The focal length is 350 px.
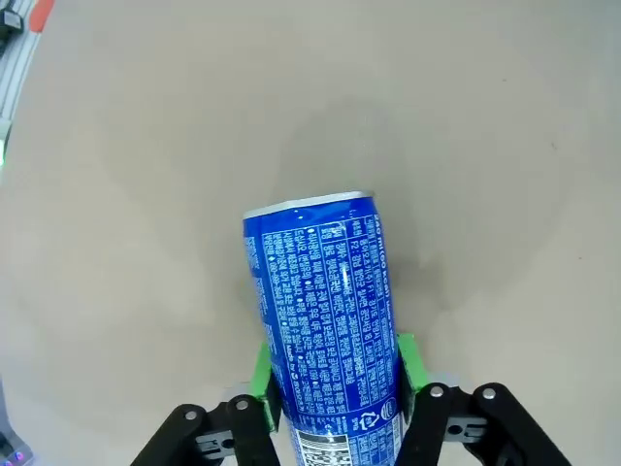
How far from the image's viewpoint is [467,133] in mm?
123

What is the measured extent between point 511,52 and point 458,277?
9.7 centimetres

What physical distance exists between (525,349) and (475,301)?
1.40 inches

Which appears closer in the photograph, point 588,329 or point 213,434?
point 213,434

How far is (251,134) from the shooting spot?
0.473ft

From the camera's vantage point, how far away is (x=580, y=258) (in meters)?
0.117

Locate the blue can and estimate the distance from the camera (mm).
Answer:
[325, 311], 102 mm

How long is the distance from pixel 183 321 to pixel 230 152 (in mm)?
84

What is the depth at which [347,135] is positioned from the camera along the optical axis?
0.442 ft

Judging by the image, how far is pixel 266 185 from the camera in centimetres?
14.5

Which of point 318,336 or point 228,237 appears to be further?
point 228,237

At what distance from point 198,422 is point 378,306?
2.57 inches

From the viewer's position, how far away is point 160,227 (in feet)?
0.528

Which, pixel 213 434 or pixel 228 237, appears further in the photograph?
pixel 228 237

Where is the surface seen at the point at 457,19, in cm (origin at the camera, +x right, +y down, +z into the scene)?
(6.4, -9.2, 11.4)

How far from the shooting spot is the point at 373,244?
0.106m

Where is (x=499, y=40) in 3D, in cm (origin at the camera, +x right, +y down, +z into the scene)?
(8.1, -8.4, 11.2)

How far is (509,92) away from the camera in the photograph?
0.377 ft
